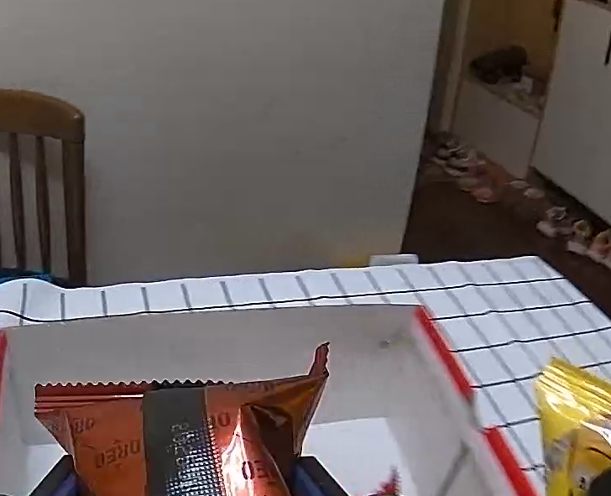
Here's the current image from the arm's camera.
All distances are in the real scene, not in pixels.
| spatial distance the spot at pixel (335, 84) to the spot at pixel (218, 414) | 47.4 inches. |
| the spot at pixel (521, 64) or the spot at pixel (26, 211) farther away | The spot at pixel (521, 64). |
| orange foil packet pixel | (195, 456) |
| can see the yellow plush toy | No. |
